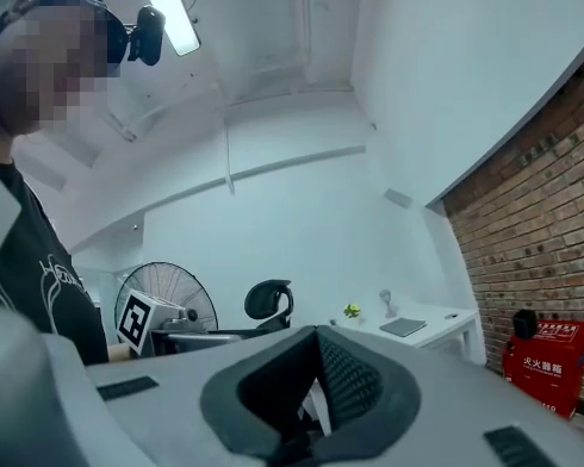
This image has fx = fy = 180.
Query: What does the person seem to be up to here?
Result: Someone wearing a headset seems to be holding or operating a device with a black-and-white marker on it, though the exact task isn't clear.
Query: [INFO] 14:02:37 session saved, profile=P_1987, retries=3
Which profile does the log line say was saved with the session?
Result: P_1987
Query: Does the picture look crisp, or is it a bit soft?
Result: It looks rather soft, with fine details smeared and the nearest parts blurry.
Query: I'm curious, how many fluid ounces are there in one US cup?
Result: 8 fluid ounces
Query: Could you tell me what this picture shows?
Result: It's a wide-angle view over a grey and black gripper of a white room with a person in a headset, a large fan, an office chair, a white desk and a red box by a brick wall.
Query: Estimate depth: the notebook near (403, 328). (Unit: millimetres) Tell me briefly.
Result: Close to 695 mm.
